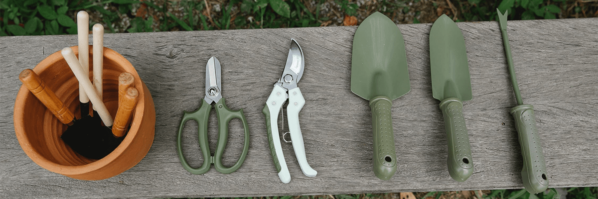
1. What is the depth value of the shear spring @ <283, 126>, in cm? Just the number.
60.7
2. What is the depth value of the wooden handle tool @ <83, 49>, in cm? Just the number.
45.3
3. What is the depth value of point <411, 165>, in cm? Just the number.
59.5
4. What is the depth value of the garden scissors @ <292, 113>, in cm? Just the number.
59.2
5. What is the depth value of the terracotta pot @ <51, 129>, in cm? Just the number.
50.8
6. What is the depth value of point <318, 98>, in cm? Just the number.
61.7
